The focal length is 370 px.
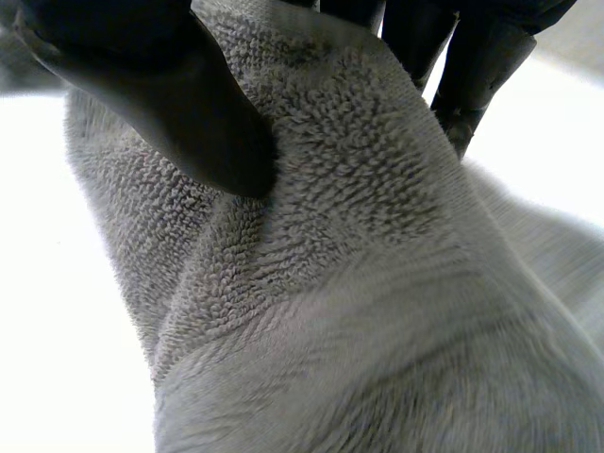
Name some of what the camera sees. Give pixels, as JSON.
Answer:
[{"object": "towel", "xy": [359, 284]}]

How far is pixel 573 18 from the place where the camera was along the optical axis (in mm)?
540

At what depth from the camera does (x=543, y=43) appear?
1.900 feet
